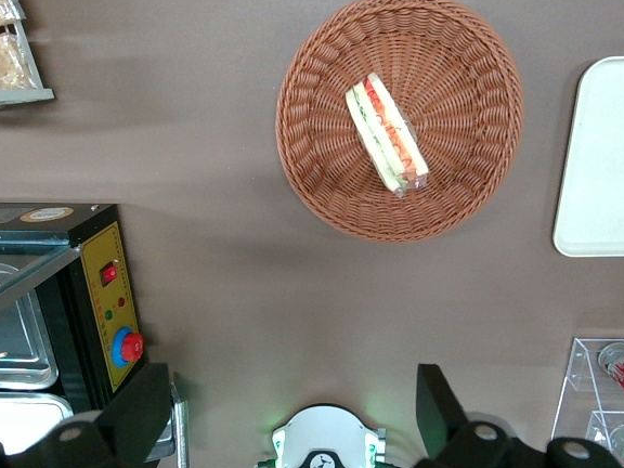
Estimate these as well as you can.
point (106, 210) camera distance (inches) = 23
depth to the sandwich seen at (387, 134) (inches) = 18
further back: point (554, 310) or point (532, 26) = point (554, 310)
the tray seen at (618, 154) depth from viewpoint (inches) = 21
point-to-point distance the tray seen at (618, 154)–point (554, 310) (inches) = 10
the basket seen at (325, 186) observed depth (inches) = 22
